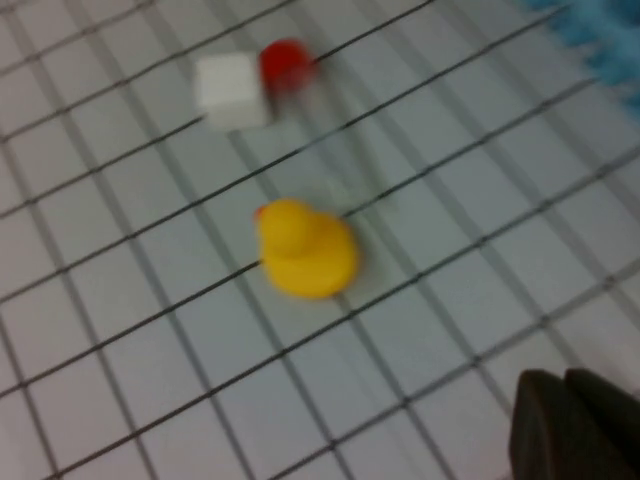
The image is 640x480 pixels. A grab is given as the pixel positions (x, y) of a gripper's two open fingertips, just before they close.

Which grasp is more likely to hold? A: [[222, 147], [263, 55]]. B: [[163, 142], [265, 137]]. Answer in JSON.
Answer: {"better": "A", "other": "slips"}

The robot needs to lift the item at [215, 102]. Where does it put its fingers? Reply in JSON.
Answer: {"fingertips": [[186, 102], [285, 93]]}

